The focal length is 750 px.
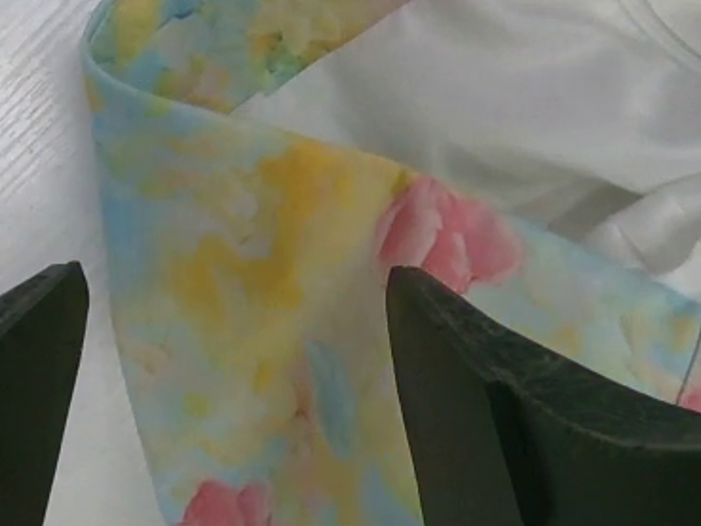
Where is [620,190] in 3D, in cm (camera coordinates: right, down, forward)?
(7.0, -1.9, 20.3)

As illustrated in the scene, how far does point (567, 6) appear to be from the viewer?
0.628 feet

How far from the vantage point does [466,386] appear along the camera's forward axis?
97 millimetres

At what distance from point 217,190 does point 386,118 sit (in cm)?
4.8

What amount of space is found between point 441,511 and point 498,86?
0.117 metres

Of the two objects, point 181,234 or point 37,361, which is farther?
point 181,234

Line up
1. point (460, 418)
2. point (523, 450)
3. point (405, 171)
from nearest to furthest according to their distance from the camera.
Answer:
point (523, 450) < point (460, 418) < point (405, 171)

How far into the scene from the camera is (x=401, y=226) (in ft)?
0.577

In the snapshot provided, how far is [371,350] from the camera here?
0.183 metres

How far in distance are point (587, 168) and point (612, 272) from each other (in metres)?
0.028

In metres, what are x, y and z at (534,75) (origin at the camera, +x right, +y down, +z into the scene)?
(0.047, -0.049, 0.194)

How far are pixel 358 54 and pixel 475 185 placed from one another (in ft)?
0.151

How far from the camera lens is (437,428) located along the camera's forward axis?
0.372ft

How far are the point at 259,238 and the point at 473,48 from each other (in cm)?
7.3

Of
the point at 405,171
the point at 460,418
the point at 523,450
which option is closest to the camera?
the point at 523,450

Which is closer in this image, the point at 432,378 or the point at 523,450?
the point at 523,450

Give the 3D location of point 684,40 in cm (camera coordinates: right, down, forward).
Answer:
(8.8, -5.9, 20.1)

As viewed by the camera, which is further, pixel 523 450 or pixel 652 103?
pixel 652 103

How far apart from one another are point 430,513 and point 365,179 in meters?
0.080

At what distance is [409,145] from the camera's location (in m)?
0.193

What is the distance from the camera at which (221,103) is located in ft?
0.602

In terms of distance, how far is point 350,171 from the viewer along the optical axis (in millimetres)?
174

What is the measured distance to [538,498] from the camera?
0.074m
